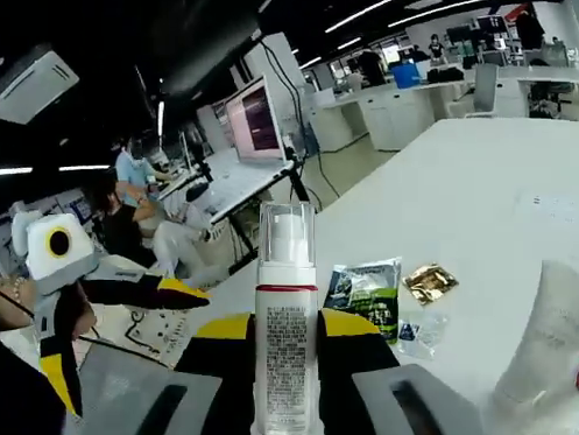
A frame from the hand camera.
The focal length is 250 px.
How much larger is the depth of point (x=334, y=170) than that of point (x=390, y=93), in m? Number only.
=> 0.747
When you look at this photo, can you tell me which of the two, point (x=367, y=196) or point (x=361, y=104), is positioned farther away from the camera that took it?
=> point (x=361, y=104)
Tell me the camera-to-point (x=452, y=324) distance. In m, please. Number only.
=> 0.230
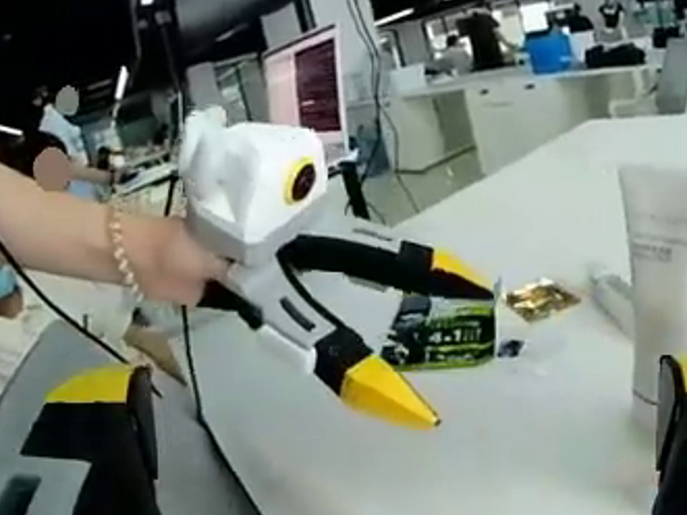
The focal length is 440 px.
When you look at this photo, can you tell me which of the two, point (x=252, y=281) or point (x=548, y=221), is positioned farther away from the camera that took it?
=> point (x=548, y=221)
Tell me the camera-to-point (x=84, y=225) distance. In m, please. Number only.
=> 0.276
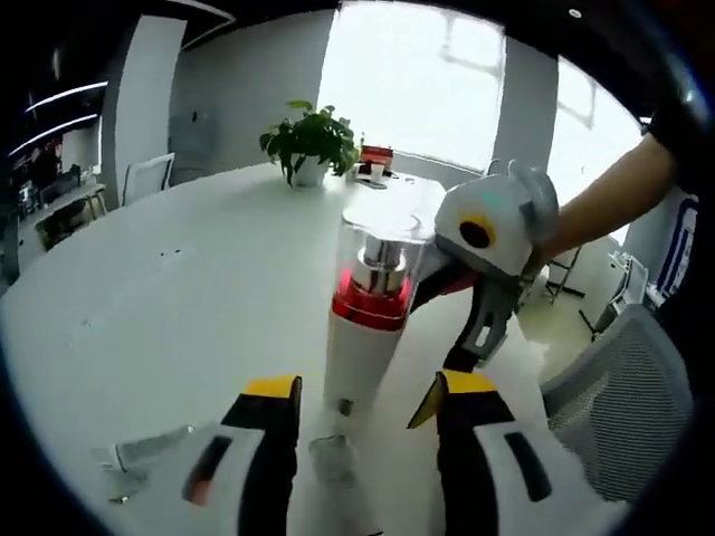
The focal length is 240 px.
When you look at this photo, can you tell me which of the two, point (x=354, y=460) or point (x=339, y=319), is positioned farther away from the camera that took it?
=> point (x=354, y=460)
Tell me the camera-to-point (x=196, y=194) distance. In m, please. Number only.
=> 0.636
